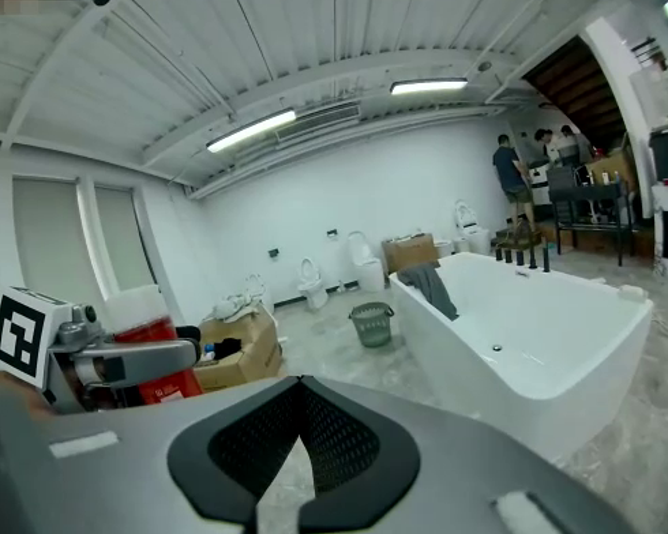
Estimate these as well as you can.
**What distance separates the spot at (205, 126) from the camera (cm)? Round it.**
Maybe 174 cm.

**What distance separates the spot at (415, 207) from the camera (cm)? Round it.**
Maybe 346 cm.

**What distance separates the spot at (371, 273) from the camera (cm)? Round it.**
Maybe 304 cm.

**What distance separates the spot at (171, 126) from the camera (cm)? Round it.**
Maybe 168 cm.

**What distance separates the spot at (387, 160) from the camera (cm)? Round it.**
Maybe 334 cm.

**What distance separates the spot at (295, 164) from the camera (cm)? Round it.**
Maybe 332 cm.

